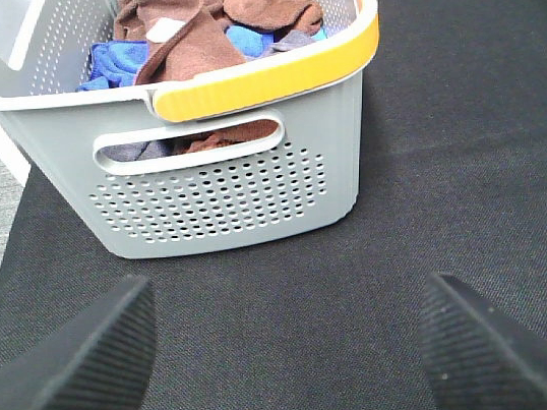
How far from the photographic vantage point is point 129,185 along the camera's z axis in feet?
1.11

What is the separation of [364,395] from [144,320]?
0.27 m

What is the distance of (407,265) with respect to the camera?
39.9 cm

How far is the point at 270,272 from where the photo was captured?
1.359 feet

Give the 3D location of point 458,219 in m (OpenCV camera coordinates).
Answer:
(0.154, 0.012, 0.418)

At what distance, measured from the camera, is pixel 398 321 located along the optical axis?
0.37 metres

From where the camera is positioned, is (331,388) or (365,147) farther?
(365,147)

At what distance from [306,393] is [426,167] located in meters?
0.23

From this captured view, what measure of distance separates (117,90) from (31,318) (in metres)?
0.24

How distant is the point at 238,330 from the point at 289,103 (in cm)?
18.5

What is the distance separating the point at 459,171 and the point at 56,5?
0.39 m

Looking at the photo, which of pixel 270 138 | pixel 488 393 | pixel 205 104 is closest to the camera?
pixel 488 393

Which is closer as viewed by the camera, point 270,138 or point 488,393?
point 488,393

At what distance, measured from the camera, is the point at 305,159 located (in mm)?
338

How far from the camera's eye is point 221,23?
546 millimetres

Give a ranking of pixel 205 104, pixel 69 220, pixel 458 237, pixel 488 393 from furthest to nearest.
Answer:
pixel 69 220 > pixel 458 237 > pixel 205 104 > pixel 488 393

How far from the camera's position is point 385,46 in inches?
22.50

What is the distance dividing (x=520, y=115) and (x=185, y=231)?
33.4cm

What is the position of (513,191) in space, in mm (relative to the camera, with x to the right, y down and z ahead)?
(205, -11, 426)

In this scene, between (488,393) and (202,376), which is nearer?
(488,393)

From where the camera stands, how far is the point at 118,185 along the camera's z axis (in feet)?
1.11

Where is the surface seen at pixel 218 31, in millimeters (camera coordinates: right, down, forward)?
(-52, -164, 469)

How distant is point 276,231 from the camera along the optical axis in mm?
407
